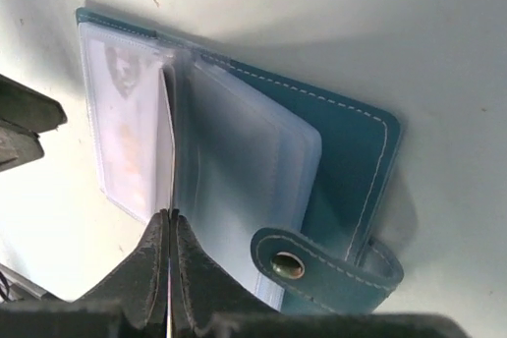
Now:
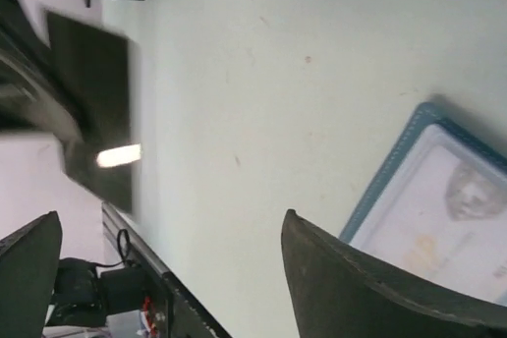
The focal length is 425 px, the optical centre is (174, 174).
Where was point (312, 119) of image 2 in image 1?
[45, 74]
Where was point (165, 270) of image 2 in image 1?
[43, 293]
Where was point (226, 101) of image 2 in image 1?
hidden
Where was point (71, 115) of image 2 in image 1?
moved
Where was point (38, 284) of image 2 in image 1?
on the gripper
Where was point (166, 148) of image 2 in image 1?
out of view
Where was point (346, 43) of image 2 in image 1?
out of view
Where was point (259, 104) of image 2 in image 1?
hidden
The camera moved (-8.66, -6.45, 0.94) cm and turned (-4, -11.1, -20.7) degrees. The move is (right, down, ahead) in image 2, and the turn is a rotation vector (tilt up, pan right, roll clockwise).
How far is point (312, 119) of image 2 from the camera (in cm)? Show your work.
Same point in image 1: (45, 74)
Lens distortion: small
Corrected for the turn = (45, 74) rotated by (4, 11.1, 20.7) degrees = (175, 22)
Shift in x = 175 - 312 = -137 px
Pixels from centre = 175 - 174 = 1 px
Depth = (focal length * move right - pixels from centre * move ahead) / shift = (425 * (-8.66) - 1 * 0.94) / (-137) = (-3680.5 - 0.94) / (-137) = -3681.44 / (-137) = 26.9 cm
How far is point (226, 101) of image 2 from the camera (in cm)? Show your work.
Same point in image 1: hidden, so can't triangulate
Depth: about 36.8 cm
